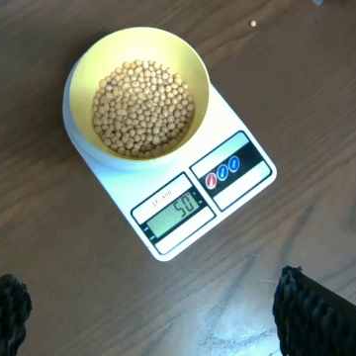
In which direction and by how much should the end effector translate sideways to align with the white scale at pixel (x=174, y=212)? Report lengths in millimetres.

right 23 millimetres

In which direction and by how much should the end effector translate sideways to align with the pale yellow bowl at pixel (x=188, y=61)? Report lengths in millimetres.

right 33 millimetres

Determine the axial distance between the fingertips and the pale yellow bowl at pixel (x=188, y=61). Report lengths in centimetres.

about 23.2 centimetres

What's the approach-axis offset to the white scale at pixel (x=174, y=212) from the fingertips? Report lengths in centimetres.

about 19.9 centimetres

